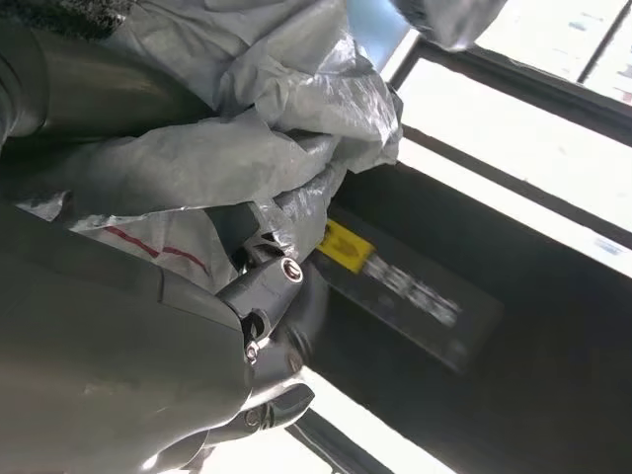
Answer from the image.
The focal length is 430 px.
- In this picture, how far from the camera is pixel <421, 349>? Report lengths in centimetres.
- 26.8 centimetres
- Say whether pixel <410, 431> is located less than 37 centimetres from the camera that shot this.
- Yes
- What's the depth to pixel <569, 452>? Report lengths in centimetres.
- 24.2 centimetres
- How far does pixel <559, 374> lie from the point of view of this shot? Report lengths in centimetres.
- 25.1 centimetres
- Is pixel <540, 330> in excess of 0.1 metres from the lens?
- Yes
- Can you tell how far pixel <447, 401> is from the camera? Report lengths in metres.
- 0.259 metres
